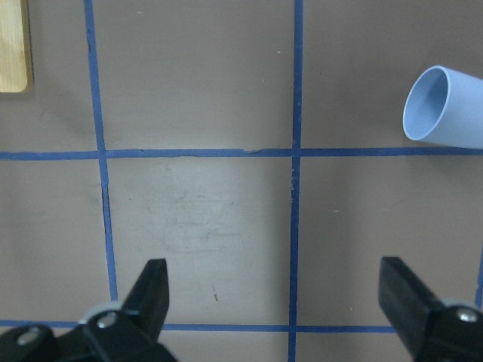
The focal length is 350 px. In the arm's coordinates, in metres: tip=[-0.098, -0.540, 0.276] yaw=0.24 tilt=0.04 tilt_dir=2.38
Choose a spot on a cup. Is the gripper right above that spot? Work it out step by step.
Cup: at (426, 117)
Going straight down, the gripper lands at: (266, 171)
Offset right in the picture ~ 0.176 m
Offset up in the picture ~ 0.063 m
Picture right, in the arm's axes = (cos(yaw), sin(yaw)) = (cos(0.24), sin(0.24)) = (0.971, 0.238)
Picture up, in the arm's axes = (-sin(yaw), cos(yaw)) = (-0.238, 0.971)
Move = offset right * picture right + offset up * picture up = 0.176 * (0.971, 0.238) + 0.063 * (-0.238, 0.971) = (0.156, 0.103) m
Goal = tip + move = (-0.098, -0.540) + (0.156, 0.103) = (0.058, -0.437) m
Distance to move = sqrt(0.156**2 + 0.103**2) = 0.187 m
Lined up (within 0.02 m)? 0.187 >= 0.02, so no
